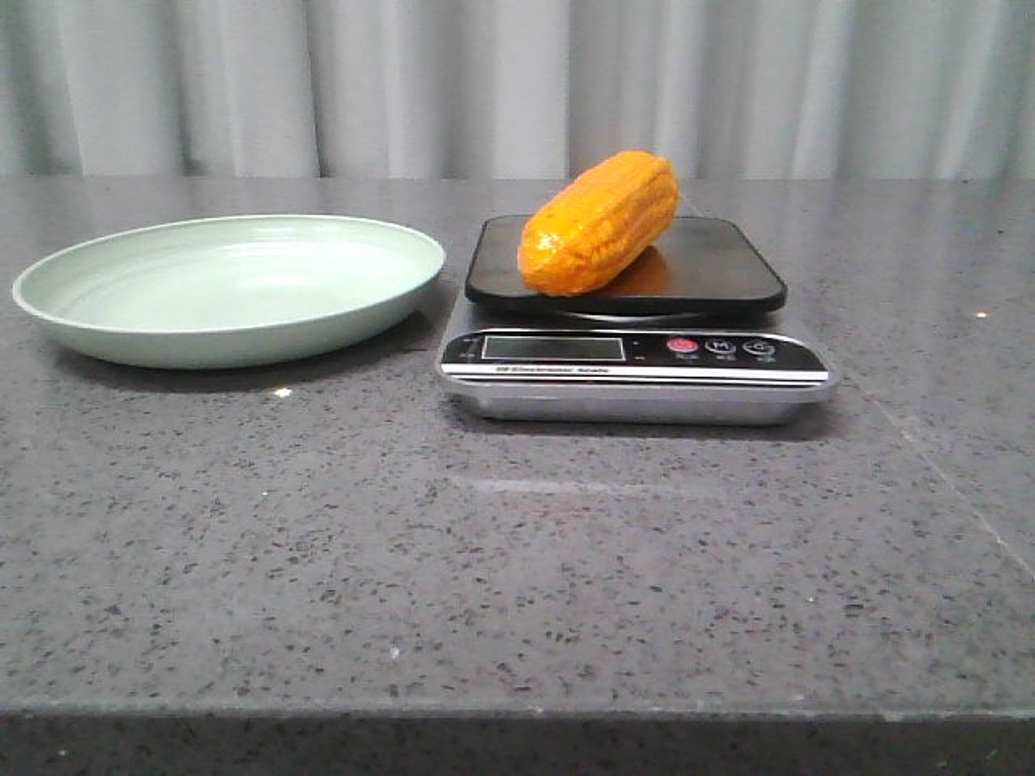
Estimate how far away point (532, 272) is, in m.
0.295
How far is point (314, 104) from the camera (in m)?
0.788
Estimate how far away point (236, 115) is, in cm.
74.4
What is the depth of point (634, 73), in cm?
78.5
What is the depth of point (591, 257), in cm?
30.2
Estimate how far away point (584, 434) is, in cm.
29.2
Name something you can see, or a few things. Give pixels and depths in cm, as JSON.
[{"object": "grey pleated curtain", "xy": [92, 91], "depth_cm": 73.4}, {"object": "pale green round plate", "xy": [133, 296], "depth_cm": 42.5}]
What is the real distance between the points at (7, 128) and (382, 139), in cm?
35.8
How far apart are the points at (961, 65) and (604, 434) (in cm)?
65.6
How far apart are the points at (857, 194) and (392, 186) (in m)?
0.484
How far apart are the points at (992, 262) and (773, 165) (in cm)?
26.1
